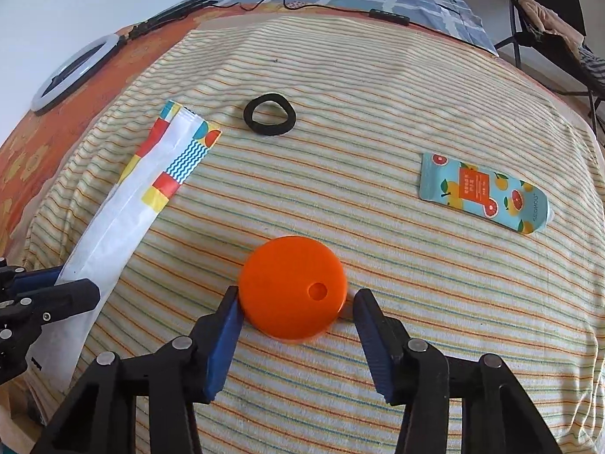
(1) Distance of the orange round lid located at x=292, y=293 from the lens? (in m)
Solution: Its depth is about 0.104m.
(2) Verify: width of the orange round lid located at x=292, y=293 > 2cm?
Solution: yes
